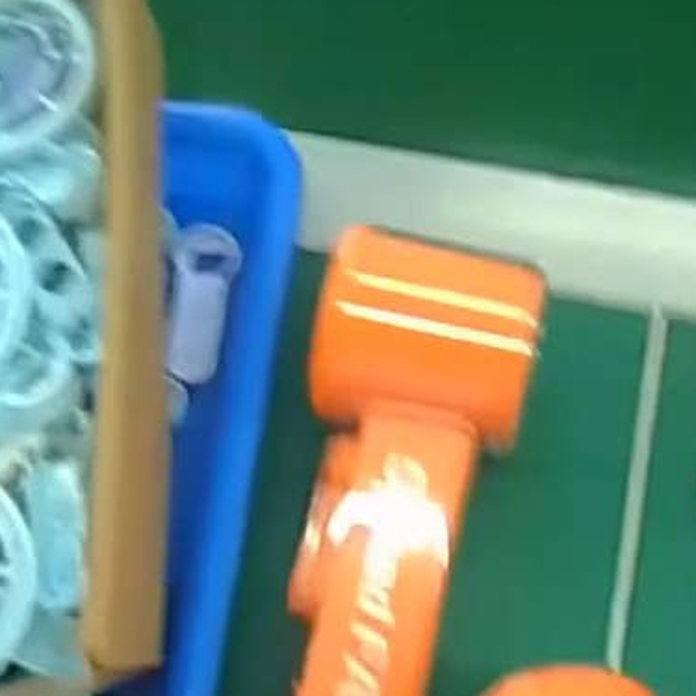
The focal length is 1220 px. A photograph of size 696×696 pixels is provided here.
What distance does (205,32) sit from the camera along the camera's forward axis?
24.23 inches

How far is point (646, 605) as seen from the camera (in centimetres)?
36.1

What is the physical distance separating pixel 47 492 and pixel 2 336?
41 mm

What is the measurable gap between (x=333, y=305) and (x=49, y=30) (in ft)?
0.367

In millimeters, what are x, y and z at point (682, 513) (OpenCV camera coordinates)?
(99, 49, 363)

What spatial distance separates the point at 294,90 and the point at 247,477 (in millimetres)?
336

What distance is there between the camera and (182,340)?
38.7 centimetres

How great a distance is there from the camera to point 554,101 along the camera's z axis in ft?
2.159

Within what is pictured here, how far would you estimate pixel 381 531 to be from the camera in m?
0.332

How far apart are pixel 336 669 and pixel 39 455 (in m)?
0.094

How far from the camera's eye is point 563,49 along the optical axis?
2.129 ft

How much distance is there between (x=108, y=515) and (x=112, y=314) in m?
0.048

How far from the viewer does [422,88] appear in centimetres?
65.6

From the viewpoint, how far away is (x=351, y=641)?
328 millimetres

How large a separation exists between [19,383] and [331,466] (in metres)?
0.085

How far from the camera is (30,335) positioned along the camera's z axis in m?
0.318

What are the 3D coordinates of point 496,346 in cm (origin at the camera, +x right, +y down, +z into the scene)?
(4.0, -0.1, 32.8)

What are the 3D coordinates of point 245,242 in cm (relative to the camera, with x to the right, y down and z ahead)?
(-3.2, -3.4, 39.0)
